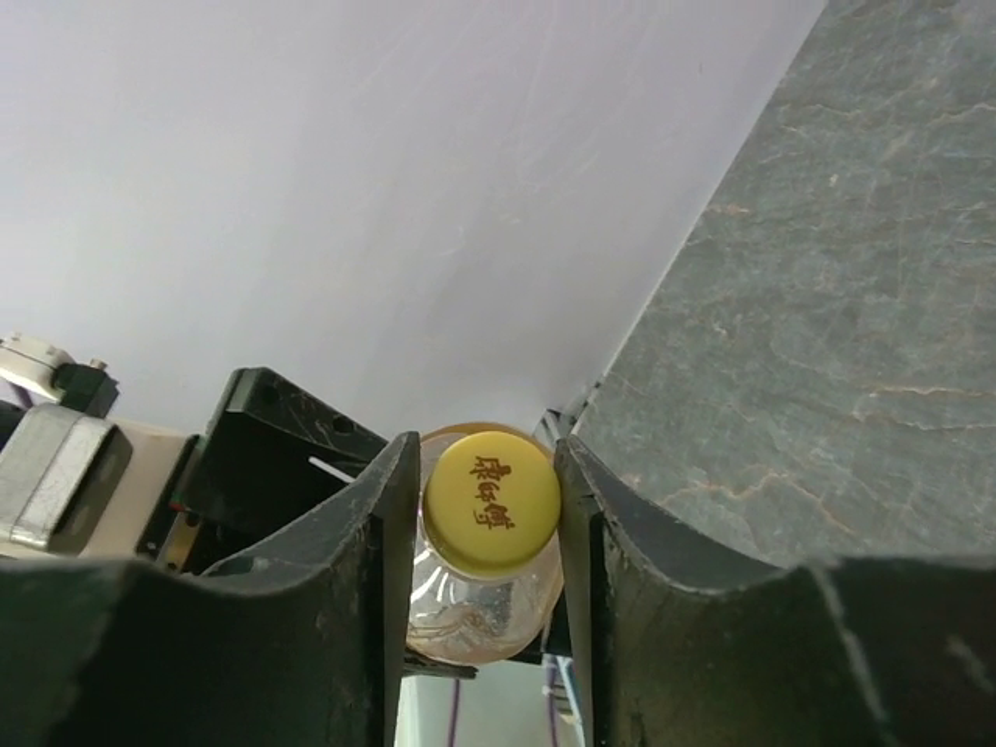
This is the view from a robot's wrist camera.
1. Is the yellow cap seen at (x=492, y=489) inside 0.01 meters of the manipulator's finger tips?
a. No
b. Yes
a. No
